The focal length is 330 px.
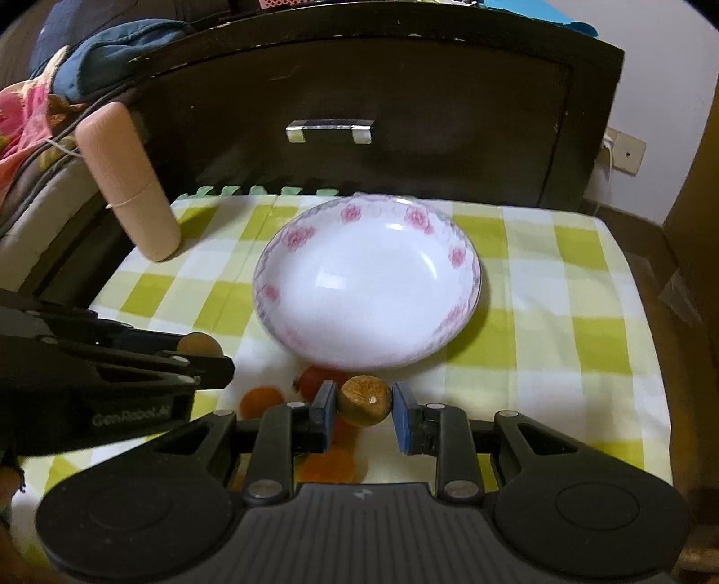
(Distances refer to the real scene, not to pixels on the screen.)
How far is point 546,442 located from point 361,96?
1.048 ft

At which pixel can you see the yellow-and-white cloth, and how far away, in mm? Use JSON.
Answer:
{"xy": [561, 314], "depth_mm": 250}

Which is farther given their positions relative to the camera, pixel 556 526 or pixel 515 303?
pixel 515 303

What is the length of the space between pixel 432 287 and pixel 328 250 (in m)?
0.102

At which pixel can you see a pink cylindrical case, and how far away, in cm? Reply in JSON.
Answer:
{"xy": [130, 179], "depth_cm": 24.6}

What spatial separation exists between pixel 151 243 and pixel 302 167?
0.631ft

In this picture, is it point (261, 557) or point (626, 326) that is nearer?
point (261, 557)

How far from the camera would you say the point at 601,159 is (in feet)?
1.779

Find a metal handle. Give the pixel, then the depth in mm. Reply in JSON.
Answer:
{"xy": [330, 124], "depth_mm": 296}

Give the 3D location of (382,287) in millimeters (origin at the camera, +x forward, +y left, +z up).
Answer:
(280, -18, 20)

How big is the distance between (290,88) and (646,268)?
3.008 ft

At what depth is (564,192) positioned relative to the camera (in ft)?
0.944

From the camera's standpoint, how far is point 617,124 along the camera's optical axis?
47.1 cm

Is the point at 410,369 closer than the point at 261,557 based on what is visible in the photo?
No

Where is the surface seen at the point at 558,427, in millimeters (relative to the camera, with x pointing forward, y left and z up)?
(200, -141, -83)

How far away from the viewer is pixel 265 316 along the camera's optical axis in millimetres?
244

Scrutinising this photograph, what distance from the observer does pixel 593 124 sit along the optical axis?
0.716 feet

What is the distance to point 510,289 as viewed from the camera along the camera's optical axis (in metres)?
0.272

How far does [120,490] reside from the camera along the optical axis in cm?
4.6

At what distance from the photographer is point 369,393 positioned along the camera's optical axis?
0.441ft
